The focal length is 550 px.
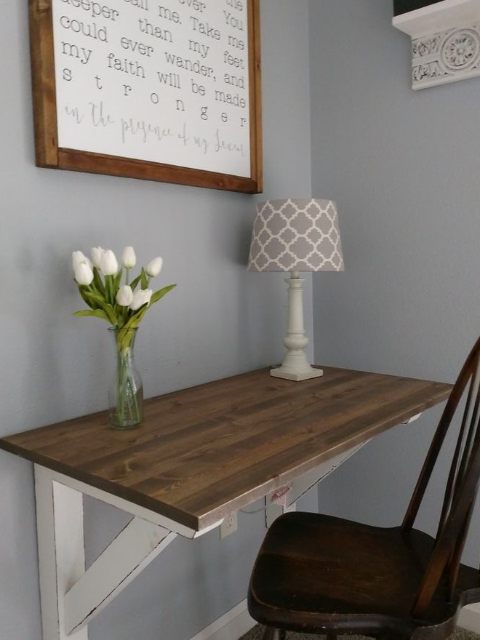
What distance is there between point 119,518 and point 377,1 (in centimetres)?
167

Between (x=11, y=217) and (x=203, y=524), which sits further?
(x=11, y=217)

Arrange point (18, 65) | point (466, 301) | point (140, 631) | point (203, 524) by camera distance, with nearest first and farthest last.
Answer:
1. point (203, 524)
2. point (18, 65)
3. point (140, 631)
4. point (466, 301)

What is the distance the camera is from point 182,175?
139cm

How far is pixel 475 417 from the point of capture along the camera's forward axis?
3.31 feet

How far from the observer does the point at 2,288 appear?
1084 millimetres

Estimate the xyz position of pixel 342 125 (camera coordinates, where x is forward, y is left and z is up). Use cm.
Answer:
(182, -34, 64)

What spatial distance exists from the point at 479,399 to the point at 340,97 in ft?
3.95

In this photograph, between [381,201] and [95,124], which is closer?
[95,124]

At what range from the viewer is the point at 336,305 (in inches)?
73.9

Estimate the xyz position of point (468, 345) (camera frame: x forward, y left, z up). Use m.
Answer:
(1.61, -0.67, -0.08)

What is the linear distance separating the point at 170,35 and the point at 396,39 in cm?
74

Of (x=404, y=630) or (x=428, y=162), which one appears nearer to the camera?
(x=404, y=630)

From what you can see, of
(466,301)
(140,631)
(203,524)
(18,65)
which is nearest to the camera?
(203,524)

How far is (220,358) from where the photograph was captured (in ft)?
5.16

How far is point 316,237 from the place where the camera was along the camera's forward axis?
1.41 metres

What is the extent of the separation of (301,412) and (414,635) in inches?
18.1

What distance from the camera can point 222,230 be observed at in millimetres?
1569

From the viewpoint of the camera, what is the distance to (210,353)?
154 cm

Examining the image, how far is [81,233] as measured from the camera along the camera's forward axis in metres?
1.21

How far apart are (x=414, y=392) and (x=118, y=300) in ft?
2.50

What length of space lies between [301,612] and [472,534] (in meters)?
0.96

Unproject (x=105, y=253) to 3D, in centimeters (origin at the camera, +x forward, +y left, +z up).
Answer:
(106, 26, 13)
